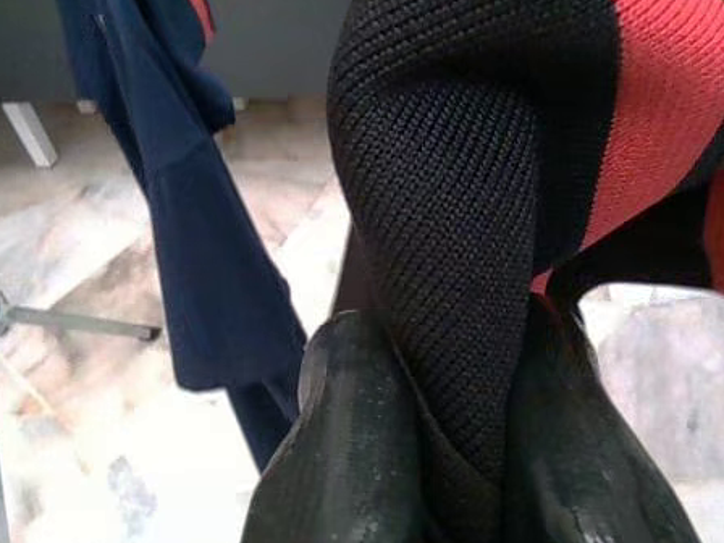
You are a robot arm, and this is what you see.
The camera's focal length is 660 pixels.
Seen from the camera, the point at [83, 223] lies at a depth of 131 cm.
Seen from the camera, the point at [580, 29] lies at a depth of 6 cm.
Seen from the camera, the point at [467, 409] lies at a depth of 7 cm.
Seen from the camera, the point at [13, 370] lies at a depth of 105 cm.
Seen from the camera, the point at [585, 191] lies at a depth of 7 cm.
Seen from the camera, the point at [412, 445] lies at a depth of 6 cm.
